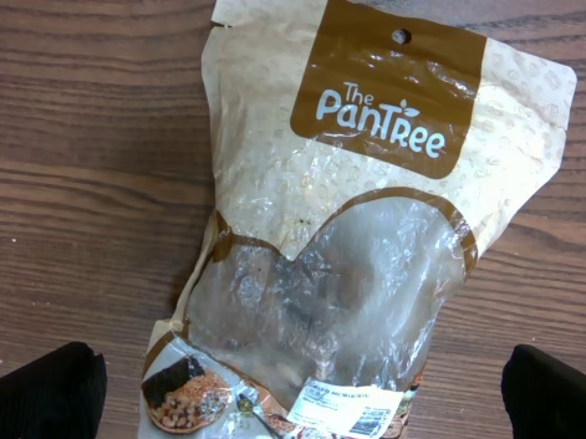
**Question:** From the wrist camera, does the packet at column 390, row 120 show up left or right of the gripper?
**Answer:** right

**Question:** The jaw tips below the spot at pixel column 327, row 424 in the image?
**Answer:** no

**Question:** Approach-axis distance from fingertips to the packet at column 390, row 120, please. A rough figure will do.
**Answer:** approx. 0.09 m

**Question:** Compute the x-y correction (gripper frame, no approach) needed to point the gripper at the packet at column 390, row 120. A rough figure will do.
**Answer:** right 0.04 m, up 0.04 m

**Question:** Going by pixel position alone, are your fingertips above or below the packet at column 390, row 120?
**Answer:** below

